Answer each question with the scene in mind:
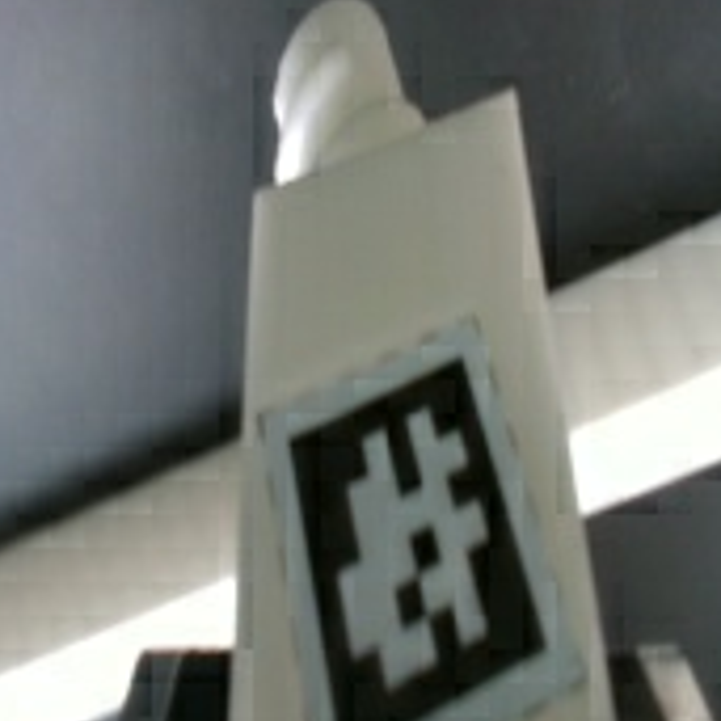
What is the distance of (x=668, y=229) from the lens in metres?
0.185

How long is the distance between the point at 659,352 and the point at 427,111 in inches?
2.71

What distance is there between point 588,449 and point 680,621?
0.397 ft

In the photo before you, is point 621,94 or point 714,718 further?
point 714,718

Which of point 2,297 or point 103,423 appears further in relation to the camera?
point 103,423

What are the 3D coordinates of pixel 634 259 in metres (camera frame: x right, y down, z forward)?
(0.077, -0.016, 0.187)

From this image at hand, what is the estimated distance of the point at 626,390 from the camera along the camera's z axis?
17.0 cm

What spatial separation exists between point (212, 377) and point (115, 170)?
0.045 metres

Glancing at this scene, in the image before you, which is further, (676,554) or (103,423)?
(676,554)

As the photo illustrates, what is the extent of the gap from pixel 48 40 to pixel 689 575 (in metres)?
0.234

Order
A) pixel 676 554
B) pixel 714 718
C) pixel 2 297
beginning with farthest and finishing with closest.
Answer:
pixel 714 718
pixel 676 554
pixel 2 297

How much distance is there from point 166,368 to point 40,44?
0.199 ft

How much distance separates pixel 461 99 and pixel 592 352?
52mm

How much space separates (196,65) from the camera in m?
0.157

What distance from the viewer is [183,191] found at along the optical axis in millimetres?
170

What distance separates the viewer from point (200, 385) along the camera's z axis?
0.196 meters

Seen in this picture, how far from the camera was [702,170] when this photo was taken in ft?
0.584

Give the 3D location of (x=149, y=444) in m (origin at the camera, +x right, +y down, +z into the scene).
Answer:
(-0.064, 0.014, 0.203)

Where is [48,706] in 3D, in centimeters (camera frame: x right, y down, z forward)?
(-9.1, 5.7, 19.7)

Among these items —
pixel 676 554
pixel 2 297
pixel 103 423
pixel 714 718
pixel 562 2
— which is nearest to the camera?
pixel 562 2

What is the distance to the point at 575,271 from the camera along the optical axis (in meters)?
0.189

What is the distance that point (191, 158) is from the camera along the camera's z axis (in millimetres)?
166

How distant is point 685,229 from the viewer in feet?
0.608
